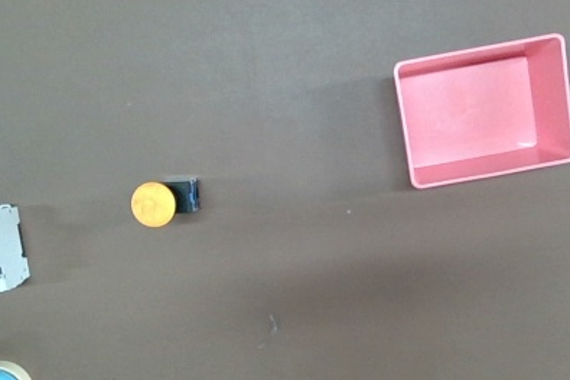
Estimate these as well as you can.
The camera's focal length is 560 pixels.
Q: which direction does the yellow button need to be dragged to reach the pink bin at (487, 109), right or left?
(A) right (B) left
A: (A) right
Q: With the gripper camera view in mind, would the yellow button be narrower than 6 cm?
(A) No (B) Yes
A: (B) Yes
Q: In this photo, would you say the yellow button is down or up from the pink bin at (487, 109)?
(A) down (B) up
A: (A) down
